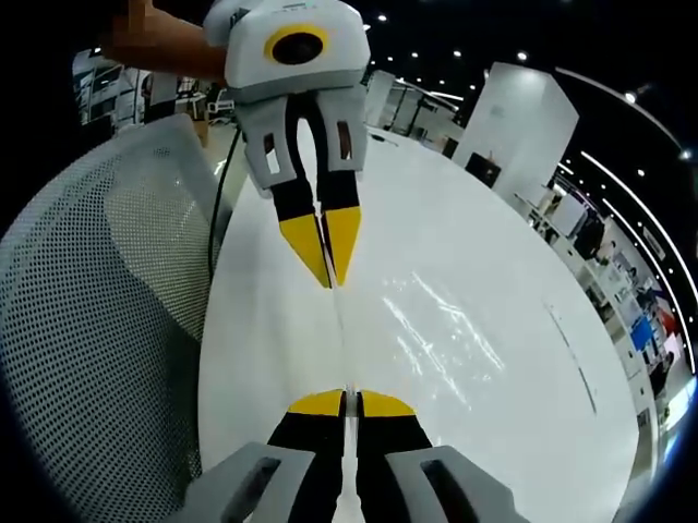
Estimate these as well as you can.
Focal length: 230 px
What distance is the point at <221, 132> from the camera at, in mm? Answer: ~2988 mm
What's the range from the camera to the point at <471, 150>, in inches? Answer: ~90.5 in
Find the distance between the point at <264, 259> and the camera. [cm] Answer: ~24.2 cm
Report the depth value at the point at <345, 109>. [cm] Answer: ~11.5 cm
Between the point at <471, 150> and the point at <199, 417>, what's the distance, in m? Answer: ~3.241 m
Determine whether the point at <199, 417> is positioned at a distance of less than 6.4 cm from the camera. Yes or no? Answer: no
